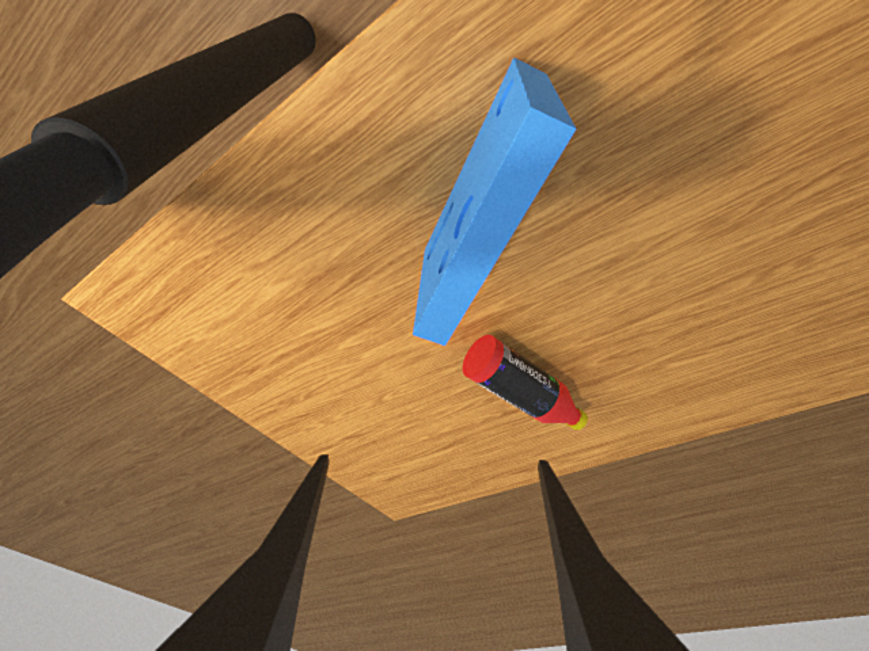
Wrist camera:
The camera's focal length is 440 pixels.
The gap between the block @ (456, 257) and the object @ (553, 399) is 0.12 m.
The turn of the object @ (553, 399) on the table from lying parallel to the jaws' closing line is 38°.
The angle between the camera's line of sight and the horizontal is 48°.
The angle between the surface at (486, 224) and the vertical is 90°.
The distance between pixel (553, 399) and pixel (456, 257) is 0.32 m.
